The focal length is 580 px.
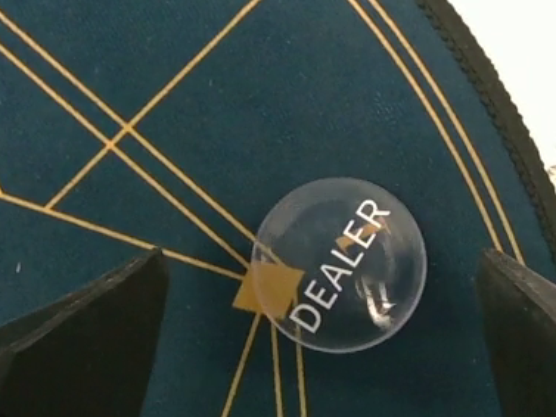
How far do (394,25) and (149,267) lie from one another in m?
0.097

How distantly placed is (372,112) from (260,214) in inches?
1.78

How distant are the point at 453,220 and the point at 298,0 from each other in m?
0.080

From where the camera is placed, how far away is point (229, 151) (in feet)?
0.574

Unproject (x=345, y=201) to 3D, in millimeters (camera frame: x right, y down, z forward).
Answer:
(20, -2, 171)

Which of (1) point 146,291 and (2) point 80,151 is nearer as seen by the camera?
(1) point 146,291

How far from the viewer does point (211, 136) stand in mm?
175

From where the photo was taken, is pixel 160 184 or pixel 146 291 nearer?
pixel 146 291

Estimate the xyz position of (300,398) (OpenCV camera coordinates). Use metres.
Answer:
(0.007, 0.057, 0.176)

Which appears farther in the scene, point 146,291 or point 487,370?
point 487,370

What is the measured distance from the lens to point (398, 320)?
17.2 centimetres

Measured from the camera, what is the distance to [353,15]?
0.169 meters

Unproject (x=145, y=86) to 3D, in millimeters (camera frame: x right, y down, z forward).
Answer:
(-39, -37, 177)

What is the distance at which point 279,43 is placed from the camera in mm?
172

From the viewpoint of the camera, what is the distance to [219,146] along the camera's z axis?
175mm

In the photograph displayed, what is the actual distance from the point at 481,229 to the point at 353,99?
55 mm

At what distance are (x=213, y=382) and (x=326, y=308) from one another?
0.041 metres

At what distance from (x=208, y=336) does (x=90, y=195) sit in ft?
0.182

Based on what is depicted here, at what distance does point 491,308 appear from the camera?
0.432ft

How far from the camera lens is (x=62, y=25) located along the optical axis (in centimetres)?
17.9

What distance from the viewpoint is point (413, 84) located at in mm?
168
